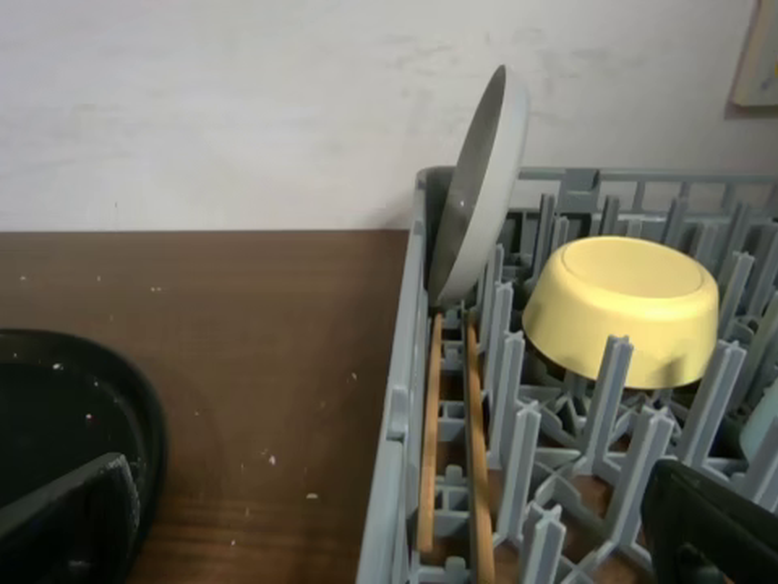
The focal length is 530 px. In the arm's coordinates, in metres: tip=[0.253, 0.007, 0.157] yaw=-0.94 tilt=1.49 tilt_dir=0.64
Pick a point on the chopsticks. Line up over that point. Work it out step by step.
Chopsticks: pixel (478, 442)
Going straight down, the gripper lands: below the picture
Gap right in the picture ≈ 0.048 m
Gap up in the picture ≈ 0.149 m
Picture right, in the arm's axes = (cos(yaw), sin(yaw)) = (cos(-0.94), sin(-0.94)) = (0.590, -0.808)
Picture up, in the arm's axes = (-sin(yaw), cos(yaw)) = (0.808, 0.590)
Move = gap right × picture right + gap up × picture up = 0.048 × (0.590, -0.808) + 0.149 × (0.808, 0.590) = (0.149, 0.049) m
New position = tip + move = (0.253, 0.007) + (0.149, 0.049) = (0.402, 0.056) m
Distance to move = √(0.149² + 0.049²) = 0.157 m
Lined up to begin with (within 0.02 m)? 0.157 ≥ 0.02, so no
